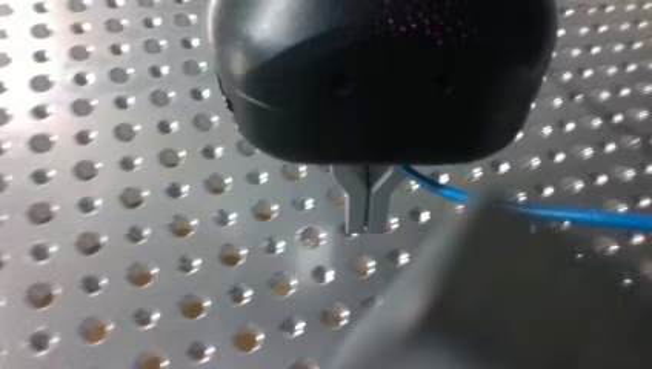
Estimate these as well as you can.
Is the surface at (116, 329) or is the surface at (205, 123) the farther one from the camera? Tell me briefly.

The surface at (205, 123).

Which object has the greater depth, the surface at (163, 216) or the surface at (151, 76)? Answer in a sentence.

The surface at (151, 76) sits farther back.

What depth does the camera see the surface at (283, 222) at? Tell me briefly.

Somewhere near 168 mm.

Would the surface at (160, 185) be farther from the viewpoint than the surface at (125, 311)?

yes

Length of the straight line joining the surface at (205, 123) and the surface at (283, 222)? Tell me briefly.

About 52 mm apart.

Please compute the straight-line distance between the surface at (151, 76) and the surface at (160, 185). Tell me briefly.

About 52 mm apart.

